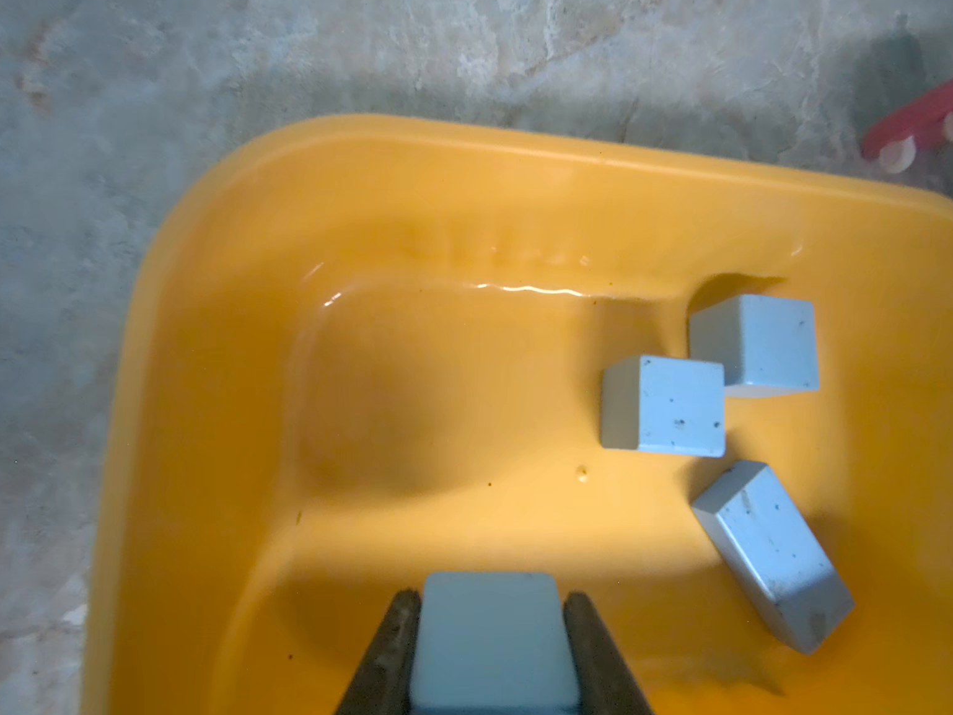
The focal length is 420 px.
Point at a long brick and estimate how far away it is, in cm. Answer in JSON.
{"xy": [775, 557], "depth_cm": 15.0}
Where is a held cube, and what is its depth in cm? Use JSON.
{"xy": [491, 640], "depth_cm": 8.0}
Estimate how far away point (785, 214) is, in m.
0.119
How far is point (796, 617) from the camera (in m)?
0.150
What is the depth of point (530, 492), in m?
0.155
